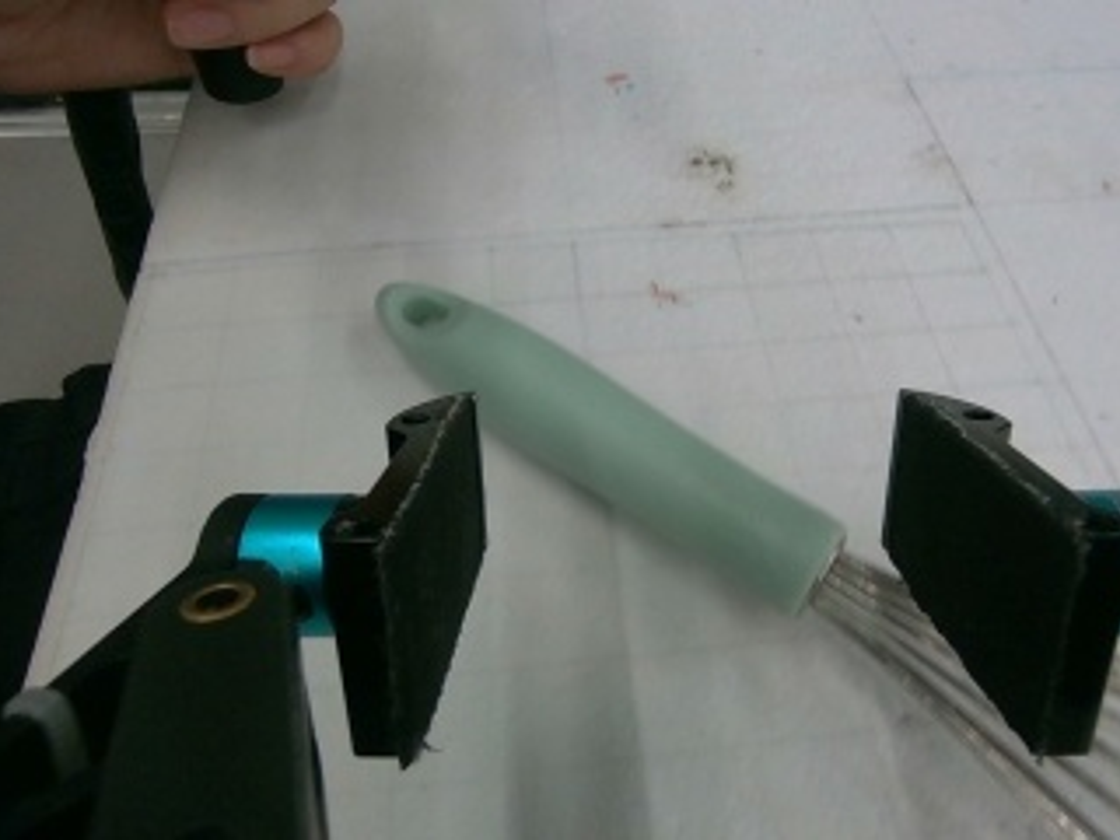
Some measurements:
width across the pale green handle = 2.3 centimetres.
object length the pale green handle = 12.2 centimetres.
